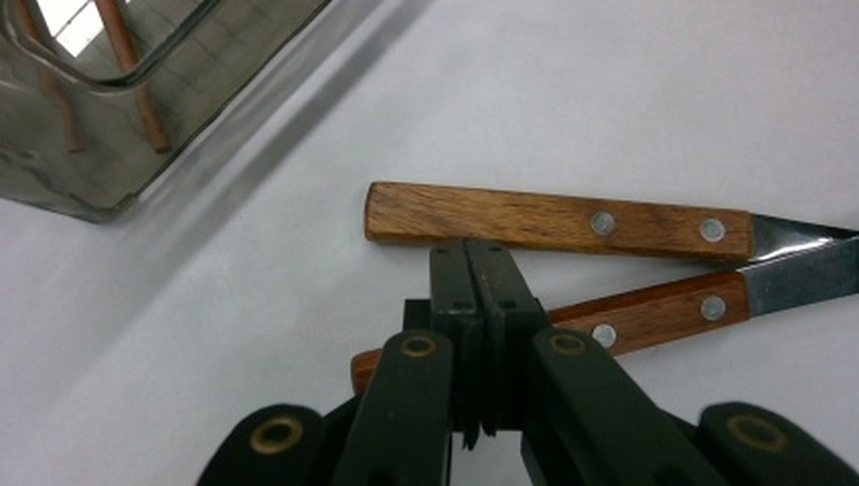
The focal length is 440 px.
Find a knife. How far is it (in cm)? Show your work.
Pixel: (637, 318)
Edge pixels: (702, 276), (715, 329)
Apparent span = √((715 − 702)² + (329 − 276)²) = 55 px
Physical span ≈ 1.3 cm
Depth = focal length × physical span / apparent span = 440 × 1.3 / 55 = 10.4 cm
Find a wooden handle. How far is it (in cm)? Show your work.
Pixel: (416, 213)
Edge pixels: (365, 211), (749, 230)
Apparent span = √((749 − 365)² + (230 − 211)²) = 384 px
Physical span ≈ 9.8 cm
Depth = focal length × physical span / apparent span = 440 × 9.8 / 384 = 11.2 cm
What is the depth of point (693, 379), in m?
0.114
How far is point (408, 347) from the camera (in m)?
0.066
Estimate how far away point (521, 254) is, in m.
0.122
